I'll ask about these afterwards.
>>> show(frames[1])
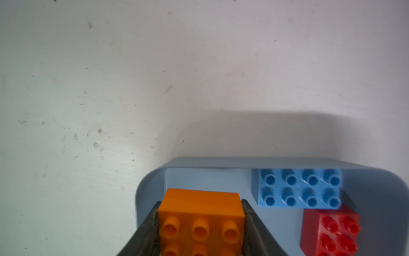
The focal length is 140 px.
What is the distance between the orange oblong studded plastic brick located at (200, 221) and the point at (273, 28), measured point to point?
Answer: 15 cm.
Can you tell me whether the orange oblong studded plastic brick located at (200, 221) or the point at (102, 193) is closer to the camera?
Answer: The orange oblong studded plastic brick located at (200, 221).
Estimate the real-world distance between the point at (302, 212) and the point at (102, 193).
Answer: 20 cm.
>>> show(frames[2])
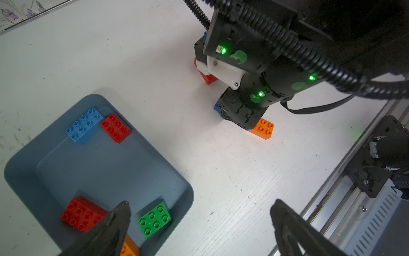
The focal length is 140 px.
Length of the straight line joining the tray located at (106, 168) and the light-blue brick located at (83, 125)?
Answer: 9 cm.
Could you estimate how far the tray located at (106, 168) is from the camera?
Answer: 28 cm.
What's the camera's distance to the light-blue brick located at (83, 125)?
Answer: 28 cm.
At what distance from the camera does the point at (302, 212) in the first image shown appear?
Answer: 14 cm.
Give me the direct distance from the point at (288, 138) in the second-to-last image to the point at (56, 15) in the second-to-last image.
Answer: 24 cm.
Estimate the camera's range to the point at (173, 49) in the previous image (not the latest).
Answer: 13 cm.
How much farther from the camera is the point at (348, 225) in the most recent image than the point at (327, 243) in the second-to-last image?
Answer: 17 cm.
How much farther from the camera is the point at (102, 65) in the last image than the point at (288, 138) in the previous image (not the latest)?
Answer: 20 cm.
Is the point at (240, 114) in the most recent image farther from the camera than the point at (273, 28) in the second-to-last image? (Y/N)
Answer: Y.
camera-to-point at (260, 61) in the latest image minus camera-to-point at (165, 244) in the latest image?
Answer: -13 cm.
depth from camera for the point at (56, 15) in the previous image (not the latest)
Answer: 13 cm.
